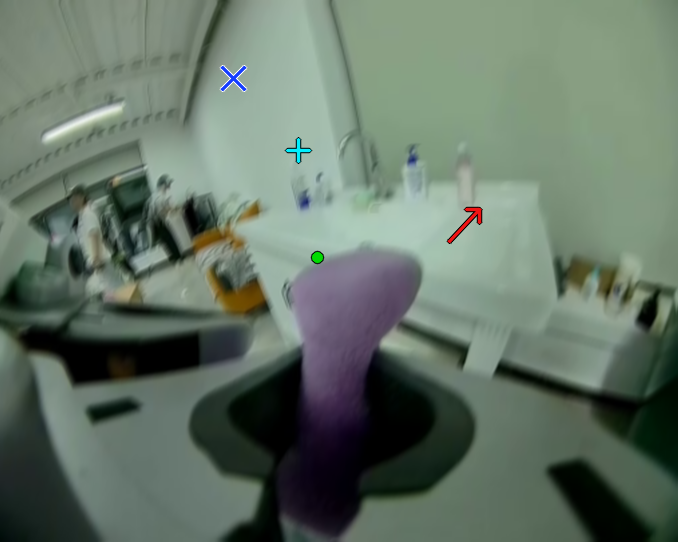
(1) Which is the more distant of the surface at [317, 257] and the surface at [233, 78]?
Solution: The surface at [233, 78]
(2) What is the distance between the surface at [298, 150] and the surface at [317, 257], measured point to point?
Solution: 90.8 cm
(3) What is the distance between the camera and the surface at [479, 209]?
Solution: 44.4 cm
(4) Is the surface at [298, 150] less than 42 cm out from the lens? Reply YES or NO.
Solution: NO
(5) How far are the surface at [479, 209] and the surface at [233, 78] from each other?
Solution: 198.7 cm
